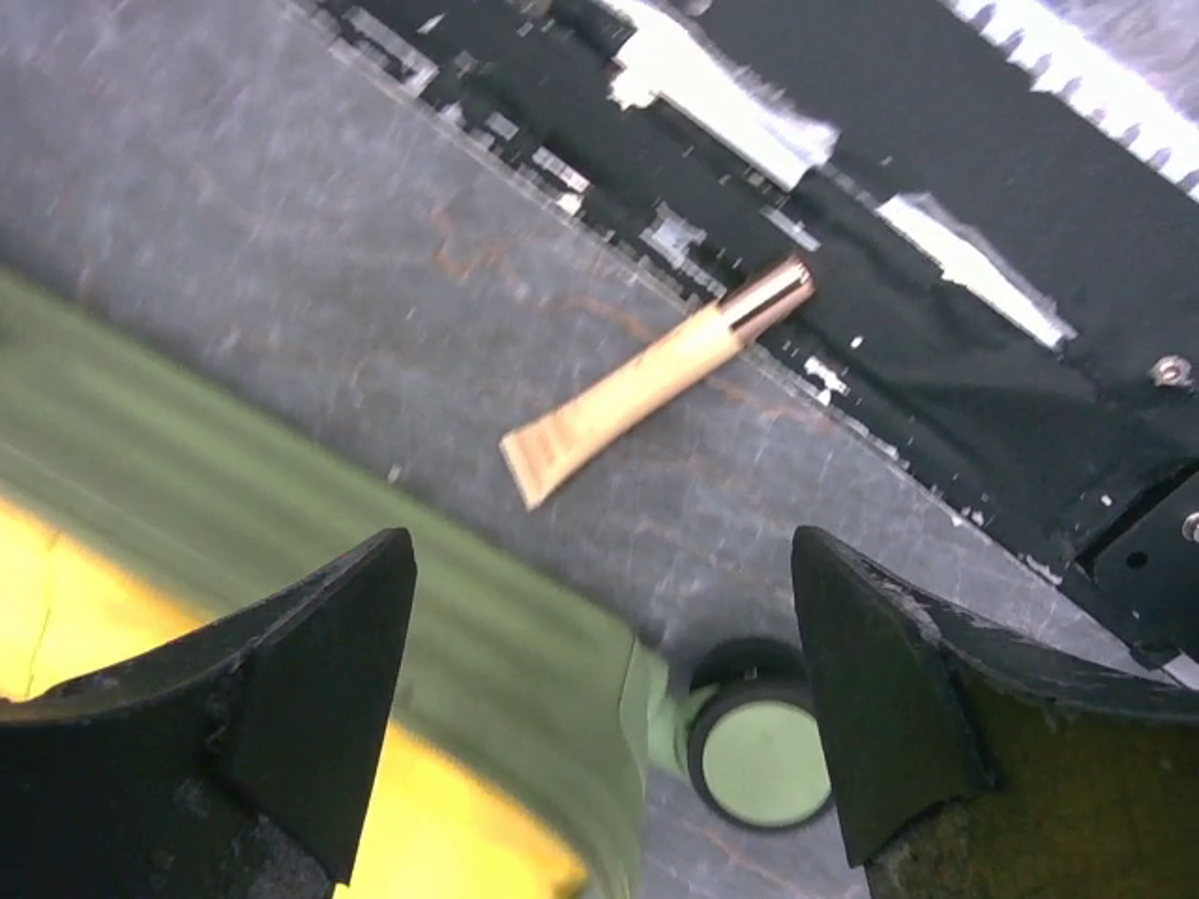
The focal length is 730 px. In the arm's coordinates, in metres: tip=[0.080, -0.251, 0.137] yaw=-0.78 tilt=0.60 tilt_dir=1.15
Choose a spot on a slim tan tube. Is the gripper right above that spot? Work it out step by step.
Slim tan tube: pixel (658, 379)
Where the gripper would land: (685, 394)
Offset right in the picture ≈ -0.006 m
Offset up in the picture ≈ 0.009 m
Picture right, in the arm's axes = (cos(yaw), sin(yaw)) = (cos(-0.78), sin(-0.78)) = (0.711, -0.703)
Picture up, in the arm's axes = (-sin(yaw), cos(yaw)) = (0.703, 0.711)
Move = offset right · picture right + offset up · picture up = -0.006 · (0.711, -0.703) + 0.009 · (0.703, 0.711) = (0.002, 0.011) m
New position = tip + move = (0.080, -0.251) + (0.002, 0.011) = (0.082, -0.240) m
Distance to move = √(0.002² + 0.011²) = 0.011 m
Lined up (within 0.02 m)? 0.011 < 0.02, so yes
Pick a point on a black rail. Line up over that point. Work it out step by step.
Black rail: pixel (900, 169)
Where the gripper would land: (685, 394)
Offset right in the picture ≈ 0.066 m
Offset up in the picture ≈ 0.075 m
Picture right, in the arm's axes = (cos(yaw), sin(yaw)) = (cos(-0.78), sin(-0.78)) = (0.711, -0.703)
Picture up, in the arm's axes = (-sin(yaw), cos(yaw)) = (0.703, 0.711)
Move = offset right · picture right + offset up · picture up = 0.066 · (0.711, -0.703) + 0.075 · (0.703, 0.711) = (0.100, 0.007) m
New position = tip + move = (0.080, -0.251) + (0.100, 0.007) = (0.180, -0.244) m
Distance to move = √(0.100² + 0.007²) = 0.100 m
Lined up before the move (within 0.02 m)? 0.100 ≥ 0.02, so no
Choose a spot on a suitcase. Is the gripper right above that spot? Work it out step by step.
Suitcase: pixel (375, 506)
Where the gripper would land: (685, 394)
Offset right in the picture ≈ -0.114 m
Offset up in the picture ≈ -0.044 m
Picture right, in the arm's axes = (cos(yaw), sin(yaw)) = (cos(-0.78), sin(-0.78)) = (0.711, -0.703)
Picture up, in the arm's axes = (-sin(yaw), cos(yaw)) = (0.703, 0.711)
Move = offset right · picture right + offset up · picture up = -0.114 · (0.711, -0.703) + (-0.044) · (0.703, 0.711) = (-0.112, 0.049) m
New position = tip + move = (0.080, -0.251) + (-0.112, 0.049) = (-0.032, -0.202) m
Distance to move = √((-0.112)² + 0.049²) = 0.122 m
Lined up (within 0.02 m)? 0.122 ≥ 0.02, so no
